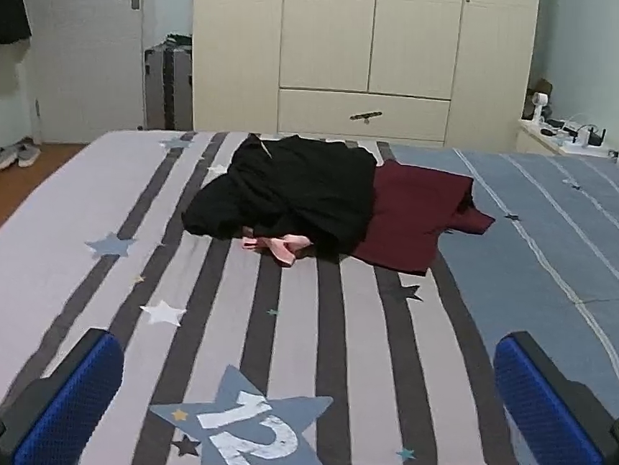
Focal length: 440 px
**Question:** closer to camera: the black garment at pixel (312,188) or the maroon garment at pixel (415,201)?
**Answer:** That's the black garment.

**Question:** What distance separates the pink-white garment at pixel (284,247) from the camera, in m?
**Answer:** Roughly 0.757 m.

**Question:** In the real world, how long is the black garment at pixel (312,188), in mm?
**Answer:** Estimated 320 mm.

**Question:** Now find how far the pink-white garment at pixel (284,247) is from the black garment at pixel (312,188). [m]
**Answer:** They're about 0.115 m apart.

